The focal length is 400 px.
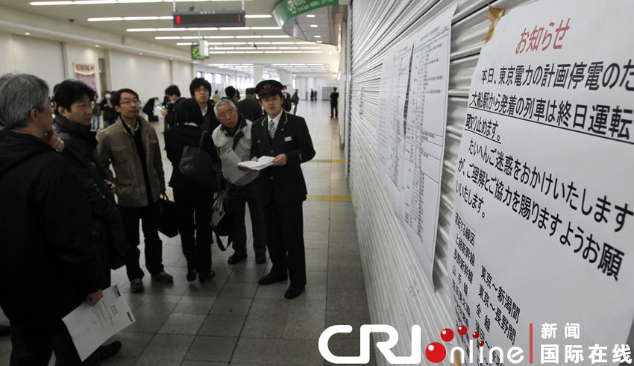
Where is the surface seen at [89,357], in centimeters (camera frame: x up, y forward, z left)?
(-93, 213, 121)

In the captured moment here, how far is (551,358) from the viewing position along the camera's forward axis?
22.3 inches

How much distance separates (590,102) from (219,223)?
3.72 metres

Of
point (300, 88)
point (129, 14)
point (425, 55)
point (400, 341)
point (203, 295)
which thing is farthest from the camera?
point (300, 88)

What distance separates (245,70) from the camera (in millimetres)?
42938

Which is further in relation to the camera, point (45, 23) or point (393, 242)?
point (45, 23)

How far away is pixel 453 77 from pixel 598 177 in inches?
30.5

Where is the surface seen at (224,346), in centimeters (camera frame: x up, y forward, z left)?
(-118, 288, 67)

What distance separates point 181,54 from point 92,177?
85.9ft

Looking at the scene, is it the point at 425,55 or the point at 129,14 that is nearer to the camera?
the point at 425,55

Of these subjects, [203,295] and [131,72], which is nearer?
[203,295]

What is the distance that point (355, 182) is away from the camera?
5.34 metres

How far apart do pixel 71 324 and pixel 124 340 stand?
115 cm

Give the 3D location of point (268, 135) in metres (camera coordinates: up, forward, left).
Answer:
(0.42, 3.49, 0.43)

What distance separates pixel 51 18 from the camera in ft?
50.1

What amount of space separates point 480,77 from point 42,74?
19.3 meters

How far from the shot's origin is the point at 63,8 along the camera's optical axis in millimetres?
13602

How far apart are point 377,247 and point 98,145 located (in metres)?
2.41

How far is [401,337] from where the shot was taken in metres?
1.86

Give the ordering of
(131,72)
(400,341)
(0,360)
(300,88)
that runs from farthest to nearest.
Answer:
(300,88)
(131,72)
(0,360)
(400,341)

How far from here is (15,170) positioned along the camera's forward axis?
1716 mm

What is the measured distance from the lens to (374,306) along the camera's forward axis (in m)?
2.98

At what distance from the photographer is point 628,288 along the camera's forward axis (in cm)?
42
